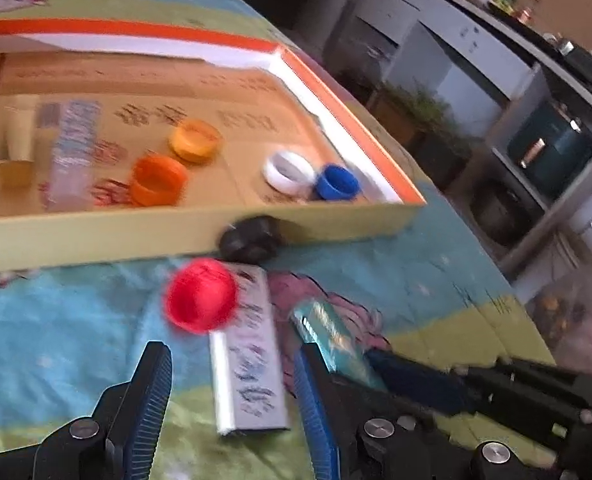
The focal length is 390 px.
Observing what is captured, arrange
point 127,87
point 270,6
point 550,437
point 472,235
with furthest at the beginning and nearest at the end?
point 270,6
point 472,235
point 127,87
point 550,437

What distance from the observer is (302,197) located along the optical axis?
248mm

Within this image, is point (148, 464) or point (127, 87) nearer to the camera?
point (148, 464)

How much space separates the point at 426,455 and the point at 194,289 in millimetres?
111

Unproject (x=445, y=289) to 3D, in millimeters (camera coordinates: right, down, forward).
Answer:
(103, 33, 256)

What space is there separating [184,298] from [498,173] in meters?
1.418

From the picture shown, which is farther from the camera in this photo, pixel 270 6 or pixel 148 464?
pixel 270 6

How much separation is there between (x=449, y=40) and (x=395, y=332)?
4.373 ft

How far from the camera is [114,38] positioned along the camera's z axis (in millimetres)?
274

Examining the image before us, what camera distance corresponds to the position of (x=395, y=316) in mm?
217

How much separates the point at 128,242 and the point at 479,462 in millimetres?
147

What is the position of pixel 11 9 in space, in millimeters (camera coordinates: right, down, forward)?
(-305, -267, 299)

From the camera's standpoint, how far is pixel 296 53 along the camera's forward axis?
47.5cm

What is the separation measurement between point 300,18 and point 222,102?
2.454 m

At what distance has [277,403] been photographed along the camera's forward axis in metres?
0.141

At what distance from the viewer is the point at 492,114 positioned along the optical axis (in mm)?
1375

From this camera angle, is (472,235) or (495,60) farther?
(495,60)

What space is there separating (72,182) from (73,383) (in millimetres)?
88

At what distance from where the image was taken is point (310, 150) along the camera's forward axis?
0.292 metres

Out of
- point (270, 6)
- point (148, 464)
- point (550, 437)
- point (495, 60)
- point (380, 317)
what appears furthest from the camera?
point (270, 6)

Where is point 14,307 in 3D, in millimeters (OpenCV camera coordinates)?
(-108, 26, 123)

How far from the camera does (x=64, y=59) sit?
0.827 feet

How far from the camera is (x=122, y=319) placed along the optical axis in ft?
0.476
